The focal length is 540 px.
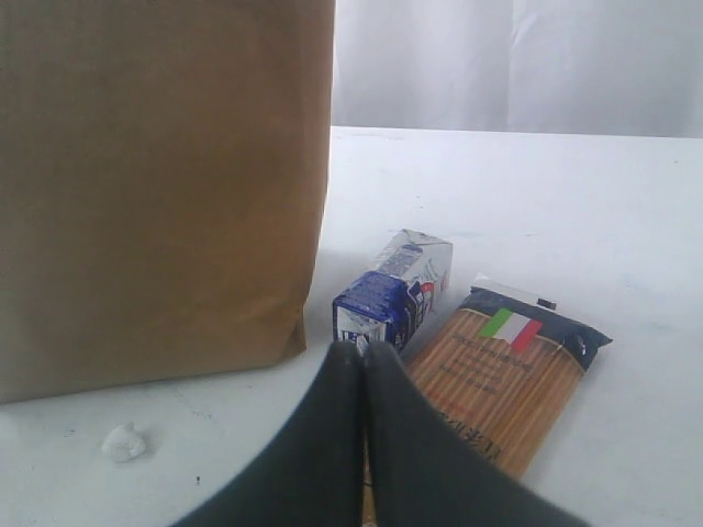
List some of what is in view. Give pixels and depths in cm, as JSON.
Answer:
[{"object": "carton", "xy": [390, 290], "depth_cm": 34.7}, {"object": "spaghetti pack", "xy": [505, 379], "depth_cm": 31.1}]

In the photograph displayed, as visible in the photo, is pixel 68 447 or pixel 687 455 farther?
pixel 68 447

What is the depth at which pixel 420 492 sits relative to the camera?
0.064m

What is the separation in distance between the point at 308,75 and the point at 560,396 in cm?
22.5

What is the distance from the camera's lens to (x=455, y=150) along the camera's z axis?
25.39 inches

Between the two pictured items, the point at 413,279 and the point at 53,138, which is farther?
the point at 413,279

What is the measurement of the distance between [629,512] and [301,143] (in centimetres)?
24.5

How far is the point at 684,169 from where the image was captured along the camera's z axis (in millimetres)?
563

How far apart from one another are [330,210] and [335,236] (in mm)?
54

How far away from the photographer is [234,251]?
309 millimetres

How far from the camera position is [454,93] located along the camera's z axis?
748 mm

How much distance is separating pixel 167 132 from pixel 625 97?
2.008 feet

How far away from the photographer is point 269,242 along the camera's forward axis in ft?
1.023

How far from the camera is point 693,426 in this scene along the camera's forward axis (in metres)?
0.305

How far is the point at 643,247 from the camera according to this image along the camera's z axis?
453 mm

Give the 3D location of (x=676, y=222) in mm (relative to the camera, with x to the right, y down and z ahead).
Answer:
(287, -16, 481)

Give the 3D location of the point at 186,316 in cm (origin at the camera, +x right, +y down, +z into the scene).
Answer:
(-9.8, 4.6, 32.6)
